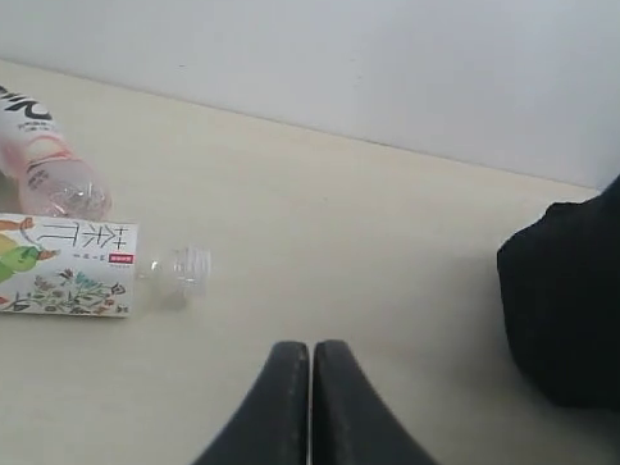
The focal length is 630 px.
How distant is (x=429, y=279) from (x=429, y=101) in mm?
252

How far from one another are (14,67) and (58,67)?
0.05 m

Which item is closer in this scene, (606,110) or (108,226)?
(108,226)

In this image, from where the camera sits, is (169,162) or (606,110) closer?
(169,162)

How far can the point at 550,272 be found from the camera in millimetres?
500

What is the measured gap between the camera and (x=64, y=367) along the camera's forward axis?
0.44m

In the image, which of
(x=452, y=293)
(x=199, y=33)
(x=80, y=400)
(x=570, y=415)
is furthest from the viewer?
(x=199, y=33)

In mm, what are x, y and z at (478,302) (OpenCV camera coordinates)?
(159, 66, 599)

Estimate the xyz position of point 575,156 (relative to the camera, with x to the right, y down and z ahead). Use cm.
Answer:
(33.6, -9.6, 80.1)

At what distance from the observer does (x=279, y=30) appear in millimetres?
703

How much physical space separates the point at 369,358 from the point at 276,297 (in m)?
0.09

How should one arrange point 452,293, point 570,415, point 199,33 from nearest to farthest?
1. point 570,415
2. point 452,293
3. point 199,33

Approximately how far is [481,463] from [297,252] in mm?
239

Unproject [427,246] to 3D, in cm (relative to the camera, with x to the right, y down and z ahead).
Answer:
(12.1, 1.4, 65.0)

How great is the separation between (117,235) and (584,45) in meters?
0.55

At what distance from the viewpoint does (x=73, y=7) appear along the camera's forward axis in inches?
27.33

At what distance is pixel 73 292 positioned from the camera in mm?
451

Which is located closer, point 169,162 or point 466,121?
point 169,162

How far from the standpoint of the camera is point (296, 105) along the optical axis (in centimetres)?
76.6

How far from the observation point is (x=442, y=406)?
19.40 inches

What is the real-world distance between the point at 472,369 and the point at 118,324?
0.943 ft

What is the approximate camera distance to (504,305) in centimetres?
58.9

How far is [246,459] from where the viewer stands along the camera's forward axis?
0.257ft
